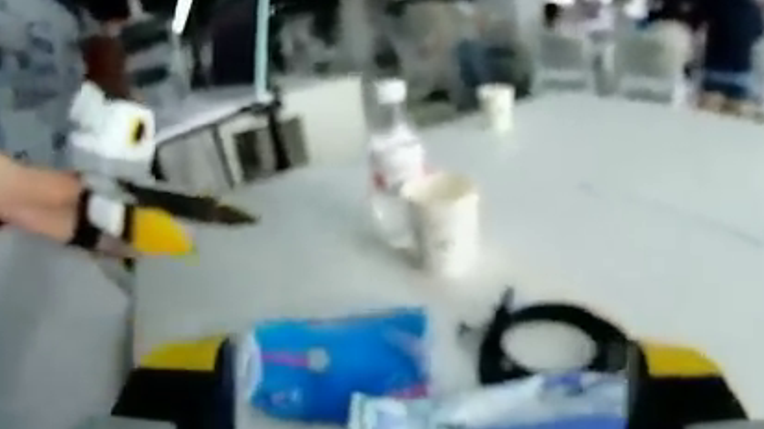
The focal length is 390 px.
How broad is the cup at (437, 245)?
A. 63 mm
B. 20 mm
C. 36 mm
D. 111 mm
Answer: A
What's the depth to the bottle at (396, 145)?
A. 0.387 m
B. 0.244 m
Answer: A
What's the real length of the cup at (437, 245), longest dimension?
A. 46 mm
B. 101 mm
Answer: B
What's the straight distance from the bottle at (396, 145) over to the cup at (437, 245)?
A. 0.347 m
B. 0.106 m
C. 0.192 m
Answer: B
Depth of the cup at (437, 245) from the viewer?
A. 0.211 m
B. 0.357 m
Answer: B
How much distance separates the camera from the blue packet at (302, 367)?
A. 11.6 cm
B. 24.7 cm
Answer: B
